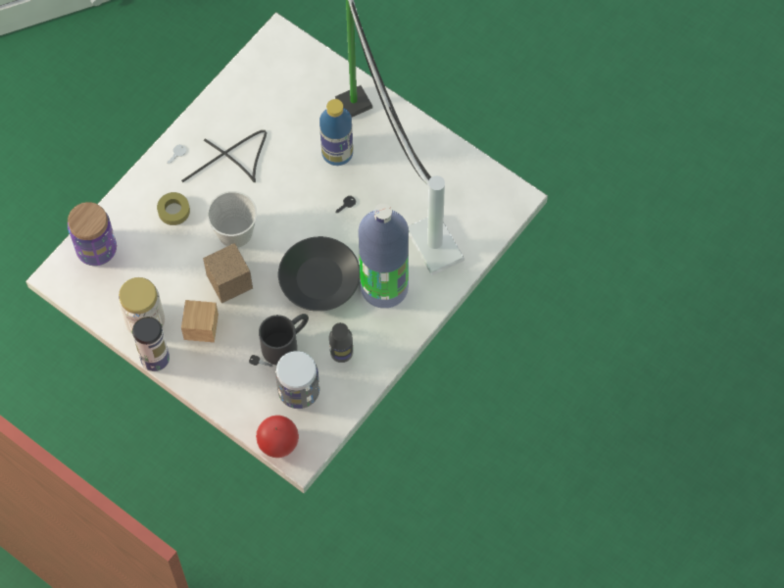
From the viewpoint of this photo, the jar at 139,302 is 3.69m away.
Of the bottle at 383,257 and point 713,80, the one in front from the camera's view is the bottle at 383,257.
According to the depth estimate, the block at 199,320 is 3.74m from the camera.
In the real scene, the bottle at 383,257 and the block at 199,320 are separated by 0.37m, point to point.
